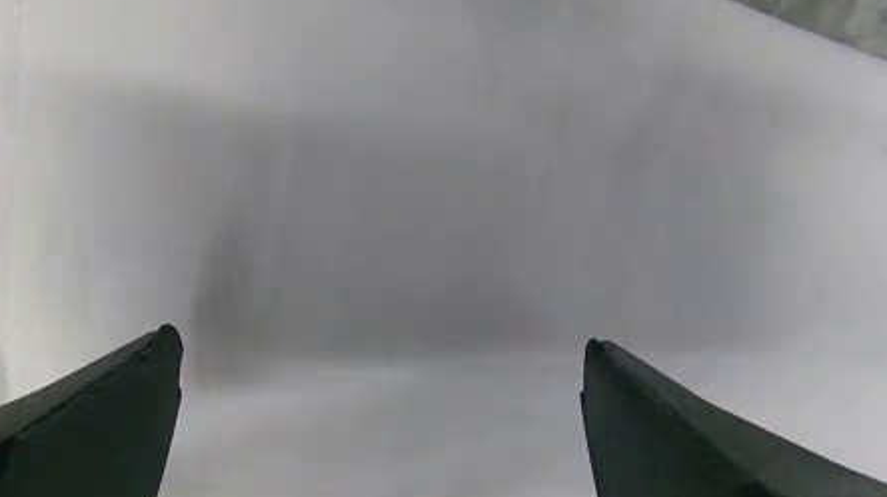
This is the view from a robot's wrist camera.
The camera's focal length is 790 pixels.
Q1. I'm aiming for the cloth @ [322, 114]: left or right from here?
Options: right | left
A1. left

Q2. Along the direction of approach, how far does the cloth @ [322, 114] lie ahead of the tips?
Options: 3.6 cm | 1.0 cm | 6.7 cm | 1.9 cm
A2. 3.6 cm

